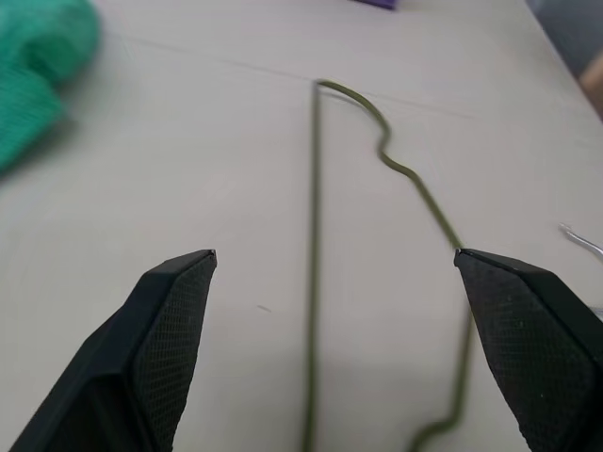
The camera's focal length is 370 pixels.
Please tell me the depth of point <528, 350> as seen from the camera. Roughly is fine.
about 3in
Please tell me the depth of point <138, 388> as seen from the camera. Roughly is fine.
about 2in
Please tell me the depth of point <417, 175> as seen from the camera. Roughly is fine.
about 9in
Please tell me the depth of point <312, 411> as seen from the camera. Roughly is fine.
about 5in
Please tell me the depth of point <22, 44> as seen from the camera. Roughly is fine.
about 7in
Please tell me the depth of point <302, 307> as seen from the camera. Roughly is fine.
about 6in
